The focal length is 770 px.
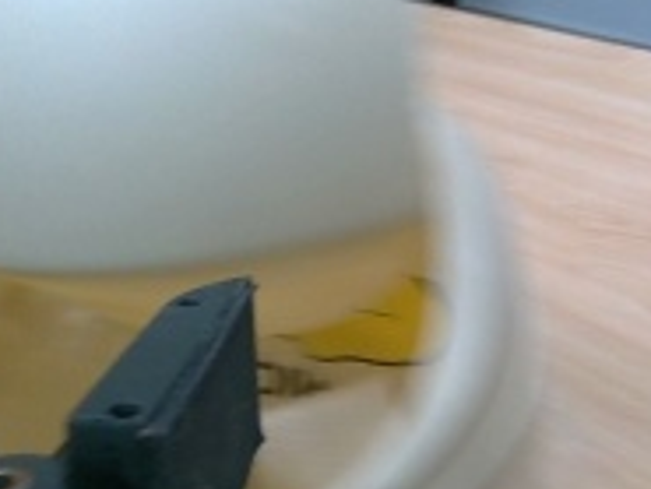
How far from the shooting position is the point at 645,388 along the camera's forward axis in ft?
0.98

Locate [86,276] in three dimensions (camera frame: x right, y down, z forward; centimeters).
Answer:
(-4.9, 0.7, 16.4)

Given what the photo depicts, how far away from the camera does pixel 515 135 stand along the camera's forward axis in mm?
473

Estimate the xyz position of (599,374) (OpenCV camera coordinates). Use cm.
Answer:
(11.6, 5.5, 31.0)

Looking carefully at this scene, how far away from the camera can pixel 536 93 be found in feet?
1.67

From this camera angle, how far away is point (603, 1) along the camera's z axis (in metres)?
1.58

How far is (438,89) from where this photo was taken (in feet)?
1.77

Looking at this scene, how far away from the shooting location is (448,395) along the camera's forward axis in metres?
0.14

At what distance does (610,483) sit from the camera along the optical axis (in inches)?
10.59

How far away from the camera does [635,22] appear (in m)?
1.56

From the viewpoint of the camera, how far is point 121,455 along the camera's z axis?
0.223 ft

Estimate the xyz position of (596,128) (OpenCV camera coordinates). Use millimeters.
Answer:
(168, -72, 460)

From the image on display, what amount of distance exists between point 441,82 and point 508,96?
0.180 feet
